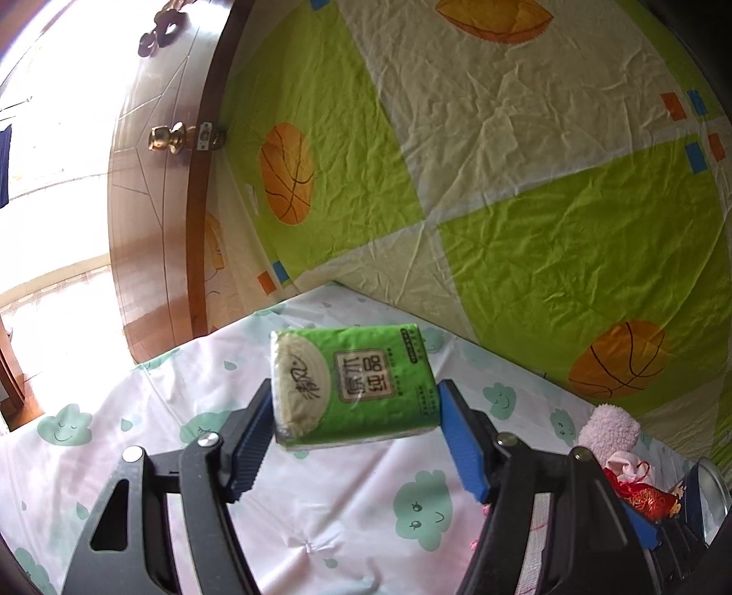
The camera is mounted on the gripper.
From the camera's viewpoint, is the green tissue pack at (352,385) closer in than the spot at pixel (469,155)?
Answer:
yep
Estimate how far from the lens the spot at pixel (533,347) is.
Answer:
I'd say 301 mm.
Depth estimate for the spot at pixel (362,547), please.
Answer:
The spot at pixel (362,547) sits about 126 mm away.
Farther one, the spot at pixel (571,337) or the spot at pixel (250,108)?
Answer:
The spot at pixel (250,108) is more distant.
Which of these two is further from the camera: the spot at pixel (312,222), the spot at pixel (384,160)?
Answer:
The spot at pixel (312,222) is deeper.
Compute the norm of the vector from the spot at pixel (469,155) to the green tissue pack at (352,385).
Answer:
About 277 mm.
